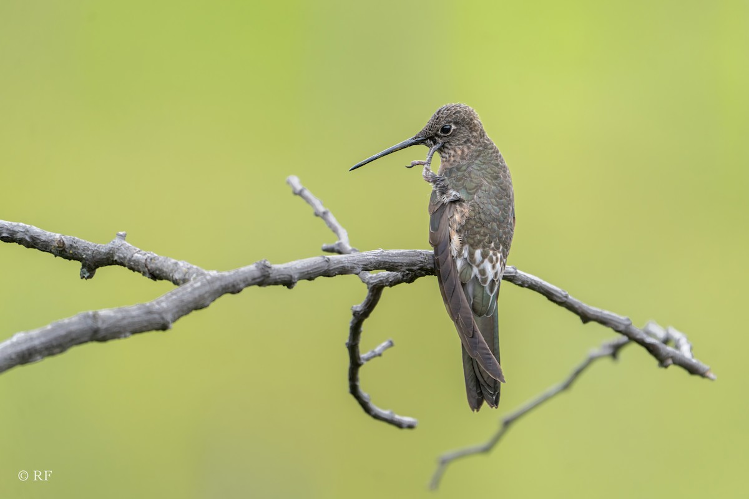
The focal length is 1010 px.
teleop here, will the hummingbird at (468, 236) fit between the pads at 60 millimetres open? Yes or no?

Yes

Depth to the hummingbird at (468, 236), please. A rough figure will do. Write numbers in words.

Four hundred eighty-one millimetres

